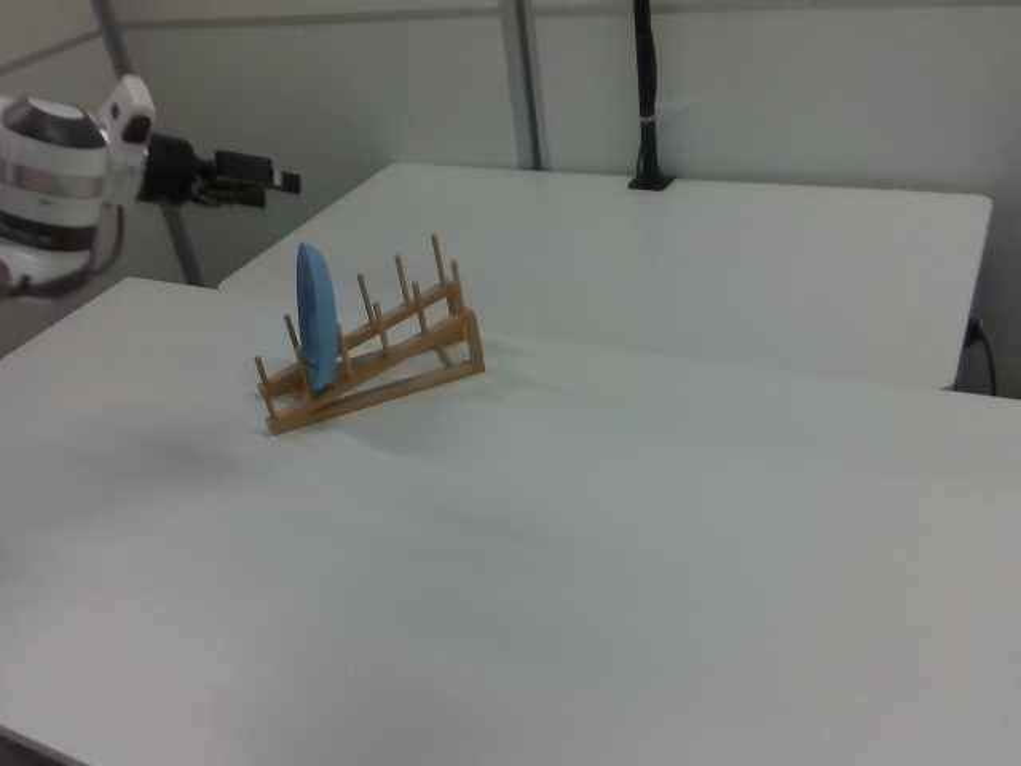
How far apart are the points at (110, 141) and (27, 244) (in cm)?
15.1
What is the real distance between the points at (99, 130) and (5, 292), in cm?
22.4
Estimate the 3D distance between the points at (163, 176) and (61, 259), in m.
0.17
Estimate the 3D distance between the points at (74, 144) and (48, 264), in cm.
11.1
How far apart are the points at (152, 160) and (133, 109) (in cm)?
6.7
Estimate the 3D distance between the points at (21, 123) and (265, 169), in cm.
25.4
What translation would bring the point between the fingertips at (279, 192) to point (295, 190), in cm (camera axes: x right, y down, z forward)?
2.8, 0.6, -4.2
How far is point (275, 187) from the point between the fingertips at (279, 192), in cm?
5.8
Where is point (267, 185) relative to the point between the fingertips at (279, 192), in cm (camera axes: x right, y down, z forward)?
0.3, 0.7, -7.0
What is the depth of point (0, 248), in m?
0.87
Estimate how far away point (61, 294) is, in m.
0.91
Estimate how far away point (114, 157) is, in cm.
97.1
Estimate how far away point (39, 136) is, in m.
0.85
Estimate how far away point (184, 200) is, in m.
1.04
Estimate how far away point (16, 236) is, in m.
0.87
